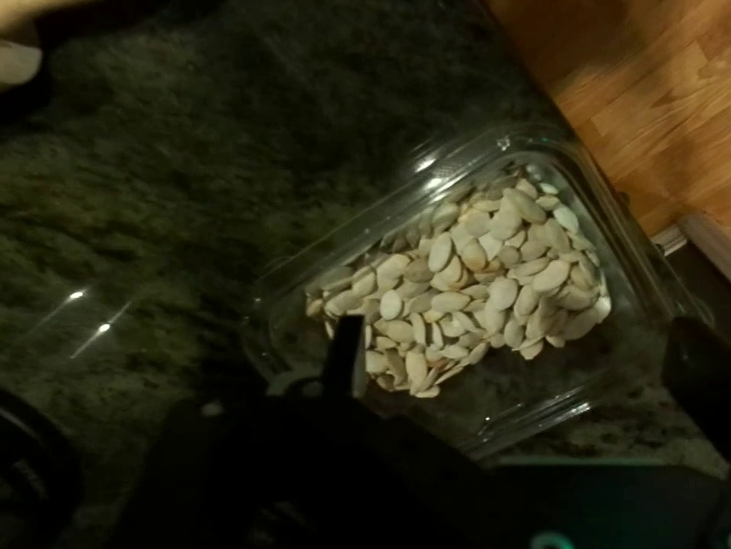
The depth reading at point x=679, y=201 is 112.0 centimeters.
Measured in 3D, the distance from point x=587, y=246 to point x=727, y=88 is 100.2 centimeters.
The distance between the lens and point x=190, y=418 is 10.7 centimeters.
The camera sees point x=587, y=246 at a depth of 26.3 centimeters.
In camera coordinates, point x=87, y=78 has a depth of 29.8 centimeters.
